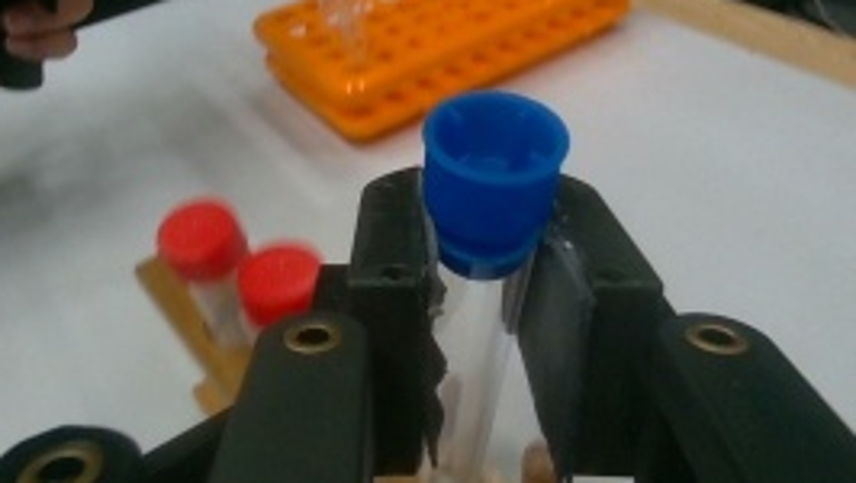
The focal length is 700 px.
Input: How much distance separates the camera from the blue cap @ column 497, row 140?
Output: 8.7cm
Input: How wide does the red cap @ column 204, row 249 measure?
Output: 2.1cm
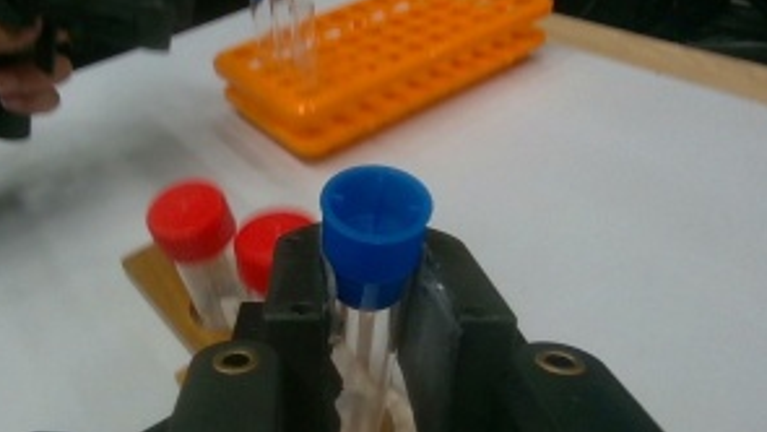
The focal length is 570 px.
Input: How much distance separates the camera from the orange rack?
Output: 40.6cm
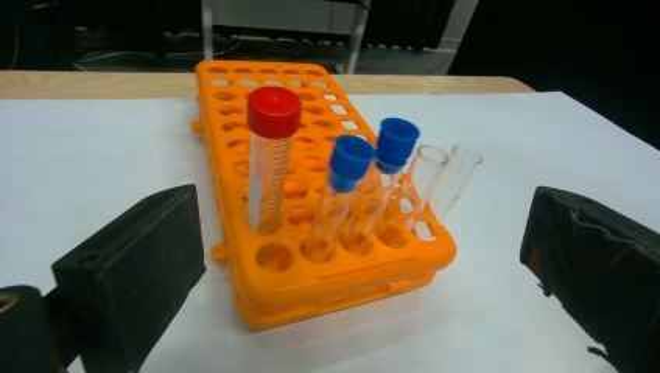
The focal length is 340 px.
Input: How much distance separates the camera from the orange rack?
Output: 15.7cm
